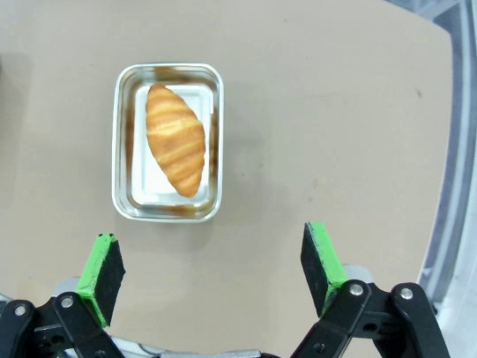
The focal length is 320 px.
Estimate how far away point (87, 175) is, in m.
0.42
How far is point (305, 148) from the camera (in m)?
0.42
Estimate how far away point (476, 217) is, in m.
1.19
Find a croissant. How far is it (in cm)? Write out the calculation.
Pixel: (175, 130)
Edge pixels: (175, 94), (175, 190)
Span in the image = 190 - 94 = 96 px
Real span ≈ 11.7 cm
Distance from the camera = focal length × real span / span in the image = 320 × 11.7 / 96 = 39.0 cm
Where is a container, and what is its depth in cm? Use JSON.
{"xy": [144, 195], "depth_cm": 41.6}
